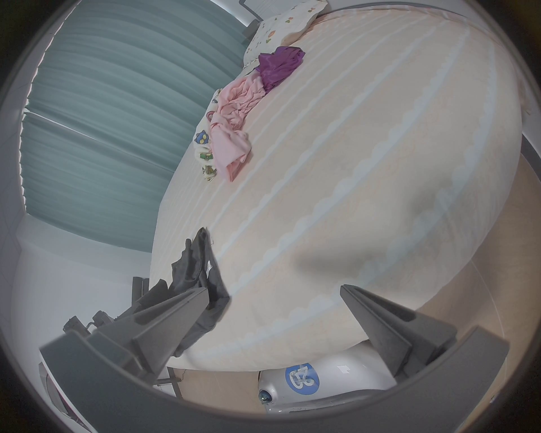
distance from camera to the spot at 398,263 (cm)? Roughly is fine. Write numbers in words. nine centimetres
Estimate the camera's range to the spot at 164,122. [cm] Roughly is fine. Write numbers in words. one hundred ten centimetres
Given the spot at 297,196 and the spot at 199,209, return the one farther from the camera. the spot at 199,209
